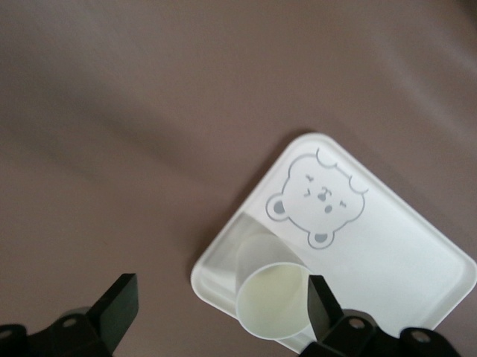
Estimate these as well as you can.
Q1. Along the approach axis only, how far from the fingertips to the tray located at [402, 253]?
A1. About 178 millimeters

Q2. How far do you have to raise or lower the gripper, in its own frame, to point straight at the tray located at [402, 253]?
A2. 40 millimeters down

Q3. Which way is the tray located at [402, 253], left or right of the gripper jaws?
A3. Right

